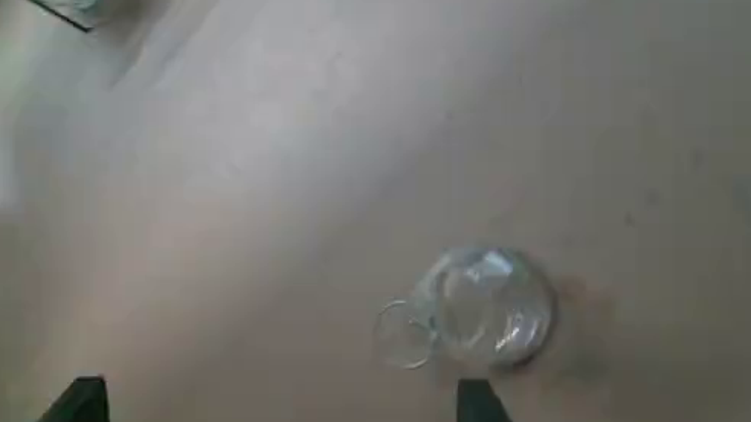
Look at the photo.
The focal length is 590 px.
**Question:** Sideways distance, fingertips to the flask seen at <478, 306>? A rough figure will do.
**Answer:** Right: 0.12 metres.

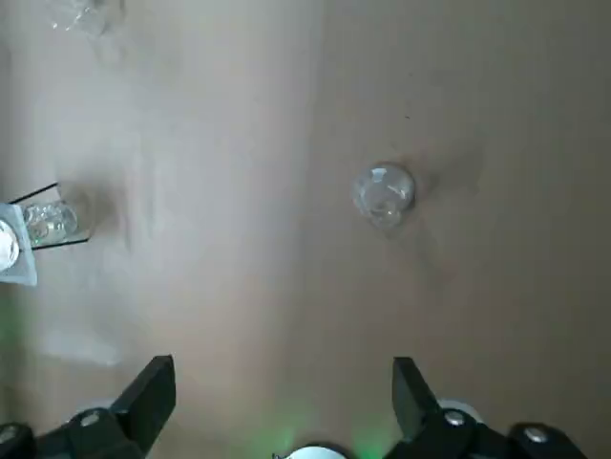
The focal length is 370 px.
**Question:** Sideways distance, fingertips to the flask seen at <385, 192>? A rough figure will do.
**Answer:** Right: 0.13 metres.

